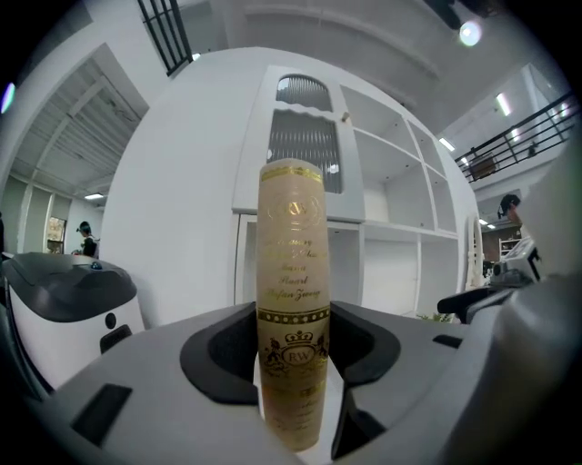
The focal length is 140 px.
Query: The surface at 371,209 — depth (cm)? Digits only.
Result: 62.0
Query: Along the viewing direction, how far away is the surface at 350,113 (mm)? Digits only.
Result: 542
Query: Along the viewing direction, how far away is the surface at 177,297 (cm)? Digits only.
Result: 49.0
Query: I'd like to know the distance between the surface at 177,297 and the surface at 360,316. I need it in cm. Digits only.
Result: 74.4
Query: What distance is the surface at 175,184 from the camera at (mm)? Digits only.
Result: 559
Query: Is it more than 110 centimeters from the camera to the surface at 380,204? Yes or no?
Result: no
